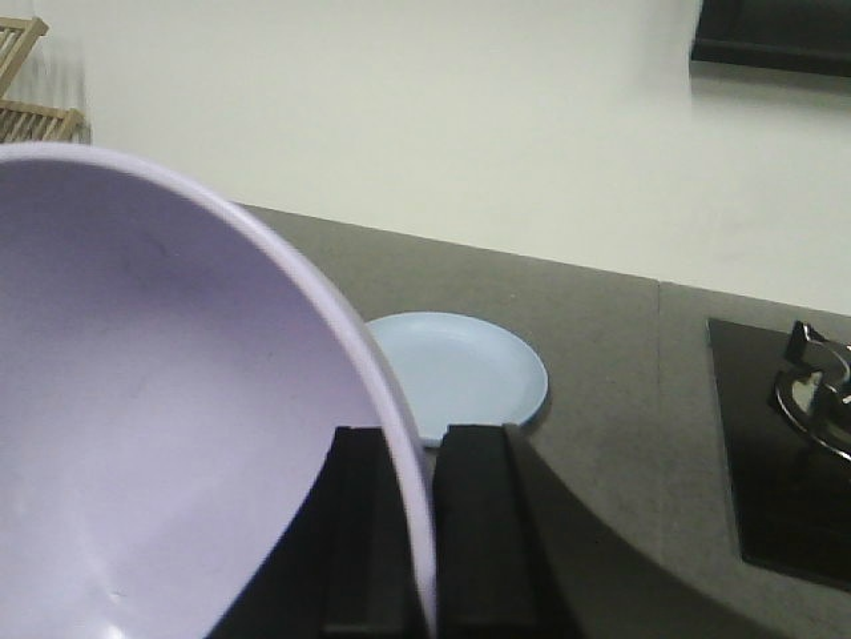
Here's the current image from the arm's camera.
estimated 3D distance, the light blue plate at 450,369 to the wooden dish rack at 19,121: 0.919 meters
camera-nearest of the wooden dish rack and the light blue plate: the light blue plate
